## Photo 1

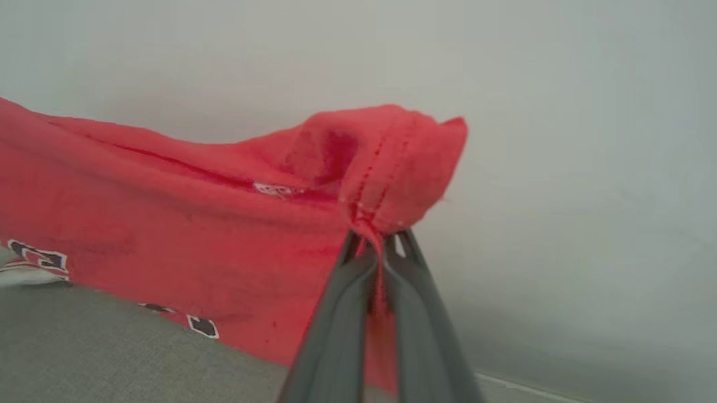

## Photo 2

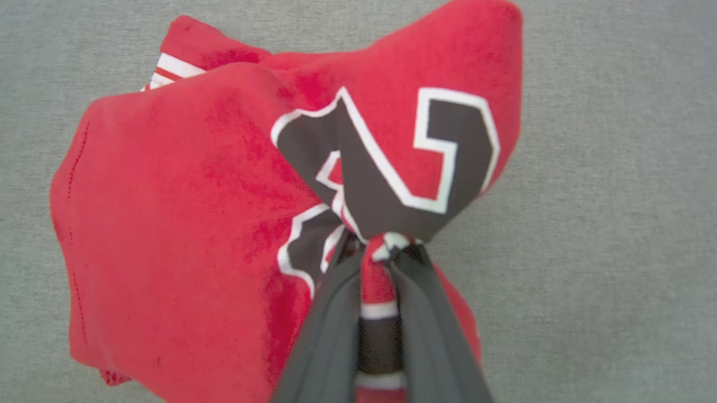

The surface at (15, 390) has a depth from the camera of 193mm.
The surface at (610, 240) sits 172mm from the camera.
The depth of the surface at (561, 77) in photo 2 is 188mm.
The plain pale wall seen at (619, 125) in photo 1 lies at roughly 215mm from the camera.
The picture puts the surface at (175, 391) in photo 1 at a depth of 240mm.
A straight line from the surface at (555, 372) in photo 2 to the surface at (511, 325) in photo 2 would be 32mm long.
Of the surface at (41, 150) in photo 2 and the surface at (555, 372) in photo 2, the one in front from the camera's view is the surface at (555, 372) in photo 2.
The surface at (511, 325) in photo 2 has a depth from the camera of 169mm.
